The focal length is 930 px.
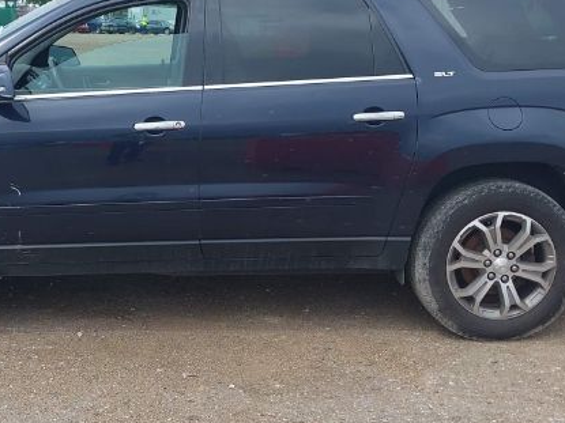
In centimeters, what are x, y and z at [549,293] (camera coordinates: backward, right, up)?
(-461, 125, -38)

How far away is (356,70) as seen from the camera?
14.9 ft

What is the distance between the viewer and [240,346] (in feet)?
14.7

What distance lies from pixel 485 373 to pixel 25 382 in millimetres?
2011

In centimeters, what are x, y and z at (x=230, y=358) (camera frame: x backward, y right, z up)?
(-433, -24, -67)

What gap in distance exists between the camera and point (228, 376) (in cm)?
415

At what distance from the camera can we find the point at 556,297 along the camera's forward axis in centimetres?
462

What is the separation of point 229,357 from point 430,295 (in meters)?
1.02

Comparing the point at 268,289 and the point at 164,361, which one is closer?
the point at 164,361

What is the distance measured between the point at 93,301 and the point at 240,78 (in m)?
1.51

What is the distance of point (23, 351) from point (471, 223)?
2187mm

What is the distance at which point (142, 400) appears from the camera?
3879 millimetres

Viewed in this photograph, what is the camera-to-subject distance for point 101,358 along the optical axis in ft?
14.0

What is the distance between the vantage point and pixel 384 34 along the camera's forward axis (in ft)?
15.0

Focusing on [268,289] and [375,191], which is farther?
[268,289]

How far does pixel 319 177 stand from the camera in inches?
175

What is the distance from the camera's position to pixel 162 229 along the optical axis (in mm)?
4402

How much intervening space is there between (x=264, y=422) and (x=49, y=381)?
0.98 m

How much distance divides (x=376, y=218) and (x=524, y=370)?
93 centimetres

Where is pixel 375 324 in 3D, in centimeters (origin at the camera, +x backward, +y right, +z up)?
(-485, 46, -56)
